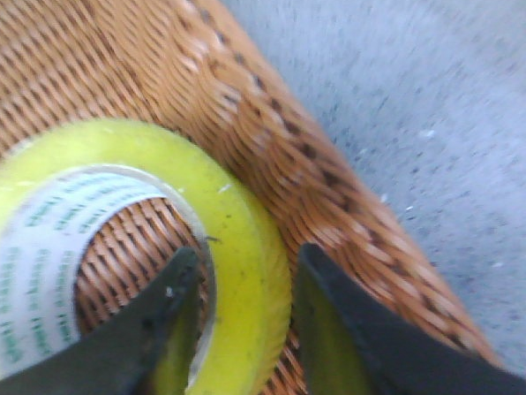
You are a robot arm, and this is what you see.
(1) I'm trying to aim at the brown wicker basket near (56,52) — tell me the sideways and up/down shift. Use cm. Round it.
Solution: left by 9 / up by 5
(2) Check whether the yellow tape sits less than 3 centimetres away from the jaw tips.
Solution: Yes.
(3) Depth estimate for the brown wicker basket, please. Use cm. Round it. Number only.
Solution: 22
